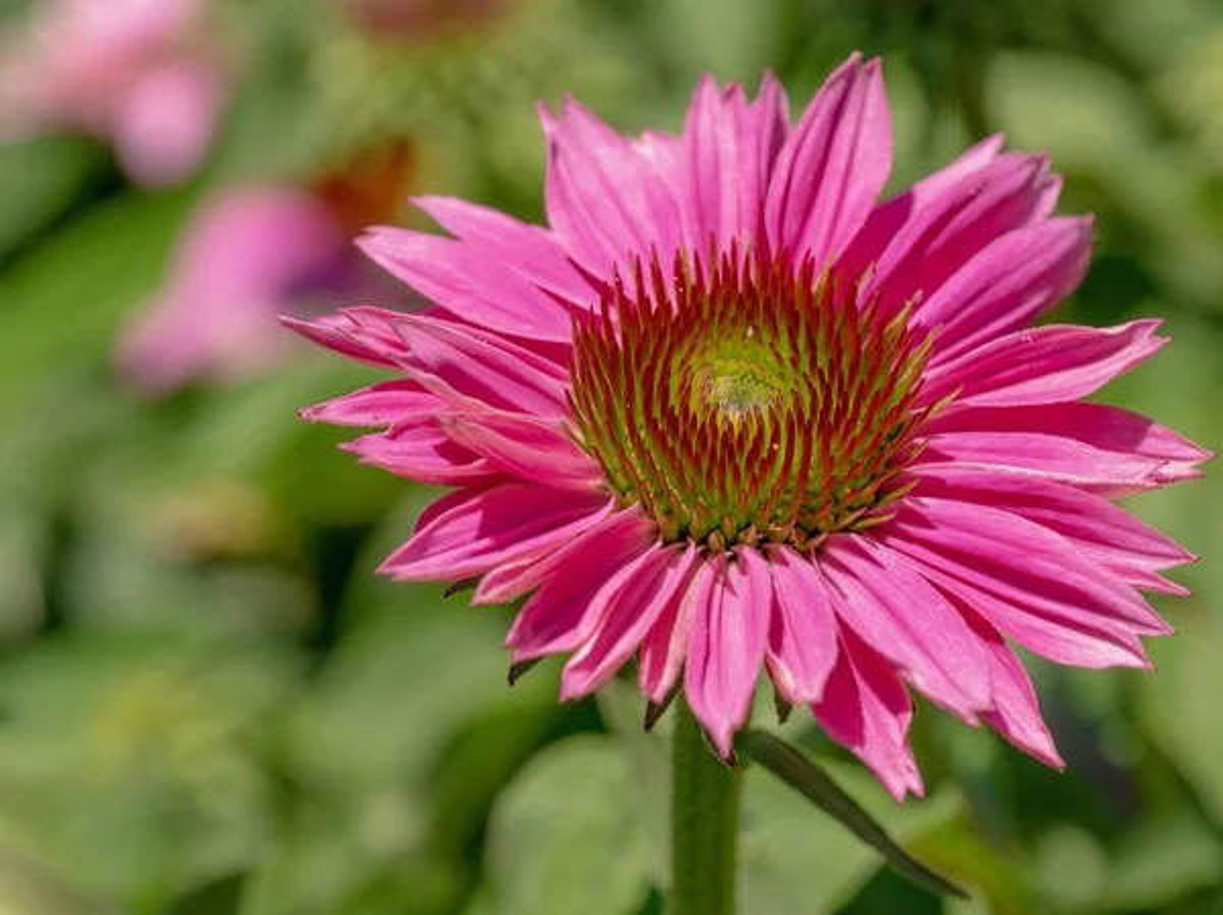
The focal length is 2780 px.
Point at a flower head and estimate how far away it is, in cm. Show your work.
Pixel: (771, 424)
Edges: (298, 327), (1187, 555)
Span in pixels = √((1187 − 298)² + (555 − 327)²) = 918 px
Real span ≈ 8.1 cm
Depth = focal length × real span / span in pixels = 2780 × 8.1 / 918 = 24.5 cm
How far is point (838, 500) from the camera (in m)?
0.245
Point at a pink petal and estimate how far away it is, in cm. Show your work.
Pixel: (1067, 445)
Edges: (924, 431), (1205, 459)
Span in pixels = √((1205 − 924)² + (459 − 431)²) = 282 px
Real span ≈ 2.5 cm
Depth = focal length × real span / span in pixels = 2780 × 2.5 / 282 = 24.6 cm
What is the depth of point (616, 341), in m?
0.253
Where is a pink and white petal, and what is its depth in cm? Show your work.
Pixel: (1024, 581)
Edges: (897, 514), (1144, 653)
Span in pixels = √((1144 − 897)² + (653 − 514)²) = 283 px
Real span ≈ 2.3 cm
Depth = focal length × real span / span in pixels = 2780 × 2.3 / 283 = 22.6 cm
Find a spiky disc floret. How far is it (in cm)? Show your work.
Pixel: (747, 398)
Edges: (571, 369), (914, 426)
Span in pixels = √((914 − 571)² + (426 − 369)²) = 348 px
Real span ≈ 3.1 cm
Depth = focal length × real span / span in pixels = 2780 × 3.1 / 348 = 24.8 cm
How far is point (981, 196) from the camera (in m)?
0.254
